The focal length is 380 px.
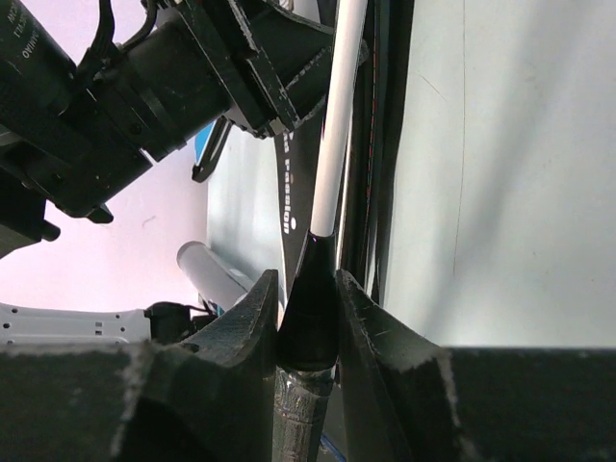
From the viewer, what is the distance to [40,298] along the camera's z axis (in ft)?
2.416

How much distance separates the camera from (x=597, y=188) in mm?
152

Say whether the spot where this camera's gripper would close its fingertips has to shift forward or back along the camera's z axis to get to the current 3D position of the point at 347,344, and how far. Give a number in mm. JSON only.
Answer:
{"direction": "back", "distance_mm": 52}

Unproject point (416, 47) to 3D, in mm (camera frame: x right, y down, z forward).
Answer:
(68, -121, 244)

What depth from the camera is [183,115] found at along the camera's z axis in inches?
7.93

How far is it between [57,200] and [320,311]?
15.3 cm

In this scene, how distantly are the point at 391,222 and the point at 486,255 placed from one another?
0.080 m

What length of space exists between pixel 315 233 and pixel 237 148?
52.4 cm

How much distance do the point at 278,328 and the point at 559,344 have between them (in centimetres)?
13.1

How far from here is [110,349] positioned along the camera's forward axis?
0.034 meters

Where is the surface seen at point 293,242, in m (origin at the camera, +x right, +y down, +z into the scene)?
(-0.017, 0.008, 0.334)

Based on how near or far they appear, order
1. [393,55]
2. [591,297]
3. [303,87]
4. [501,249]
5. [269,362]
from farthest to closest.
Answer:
[393,55] > [303,87] > [501,249] > [591,297] > [269,362]

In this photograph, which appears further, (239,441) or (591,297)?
(591,297)

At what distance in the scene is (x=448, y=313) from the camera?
0.731ft

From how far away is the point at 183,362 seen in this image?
0.041 m

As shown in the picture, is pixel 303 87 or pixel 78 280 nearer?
pixel 303 87

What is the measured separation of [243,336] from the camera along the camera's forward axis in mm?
81

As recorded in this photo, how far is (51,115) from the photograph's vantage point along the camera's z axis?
0.543 ft

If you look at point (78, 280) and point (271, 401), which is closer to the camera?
point (271, 401)

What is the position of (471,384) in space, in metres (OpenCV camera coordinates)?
(0.014, 0.013, 0.032)

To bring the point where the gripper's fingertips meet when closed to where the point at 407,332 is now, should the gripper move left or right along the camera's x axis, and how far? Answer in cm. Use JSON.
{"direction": "right", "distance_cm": 2.2}

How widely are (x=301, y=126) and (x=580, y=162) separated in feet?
0.647

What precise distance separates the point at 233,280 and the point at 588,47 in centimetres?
42.5

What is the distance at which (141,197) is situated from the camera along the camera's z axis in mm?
806

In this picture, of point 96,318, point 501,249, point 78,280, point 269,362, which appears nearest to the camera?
point 269,362

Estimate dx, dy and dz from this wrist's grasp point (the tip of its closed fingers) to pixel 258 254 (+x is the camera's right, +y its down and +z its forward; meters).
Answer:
(-0.073, 0.012, 0.370)

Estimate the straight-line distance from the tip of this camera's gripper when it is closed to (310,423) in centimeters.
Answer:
5.3
